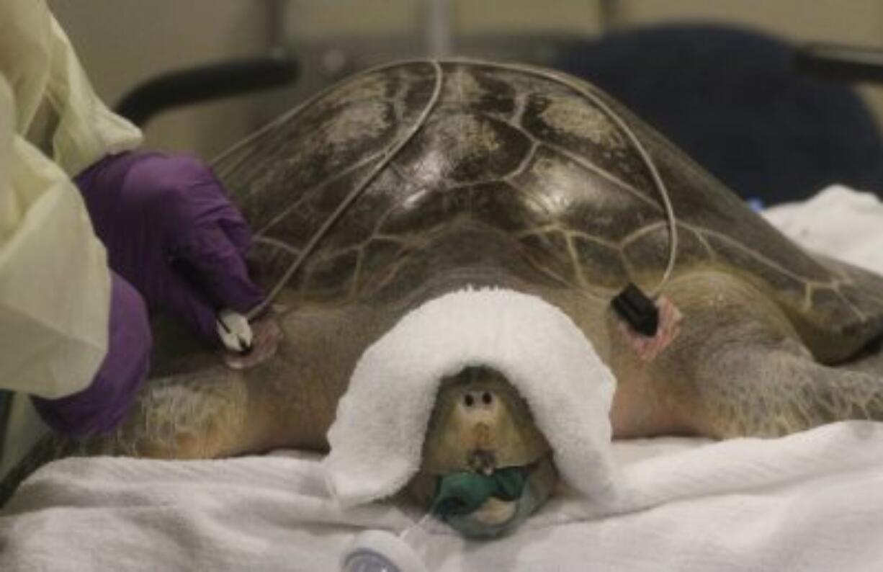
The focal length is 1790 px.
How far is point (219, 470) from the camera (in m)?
1.27
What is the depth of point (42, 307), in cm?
100.8
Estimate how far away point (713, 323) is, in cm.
142.1
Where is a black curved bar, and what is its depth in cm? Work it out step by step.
Position in the image: (206, 86)
Endpoints: (117, 105), (296, 65)
Size in the image = sqrt((296 - 117)^2 + (105 - 65)^2) = 183 px
Actual size: about 21.8 cm
Distance from the camera = focal length * actual size / size in the image = 1790 * 21.8 / 183 = 213.2 cm
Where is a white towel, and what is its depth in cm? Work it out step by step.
Position in the image: (455, 348)
Endpoints: (338, 411), (608, 369)
Size in the image = sqrt((608 - 338)^2 + (411 - 369)^2) = 273 px
Actual size: about 18.3 cm
Distance from the camera = focal length * actual size / size in the image = 1790 * 18.3 / 273 = 120.0 cm
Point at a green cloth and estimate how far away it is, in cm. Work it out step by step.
Position in the image: (477, 490)
Endpoints: (433, 502), (526, 477)
Size in the image = sqrt((526 - 433)^2 + (502 - 477)^2) = 96 px
Actual size: about 6.4 cm
Distance from the camera = focal length * actual size / size in the image = 1790 * 6.4 / 96 = 119.3 cm
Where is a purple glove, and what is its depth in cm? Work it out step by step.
Position in the image: (171, 235)
Endpoints: (105, 157), (241, 313)
Size in the image = sqrt((241 - 105)^2 + (313 - 157)^2) = 207 px
Actual size: about 15.8 cm
Distance from the camera = focal length * actual size / size in the image = 1790 * 15.8 / 207 = 136.6 cm
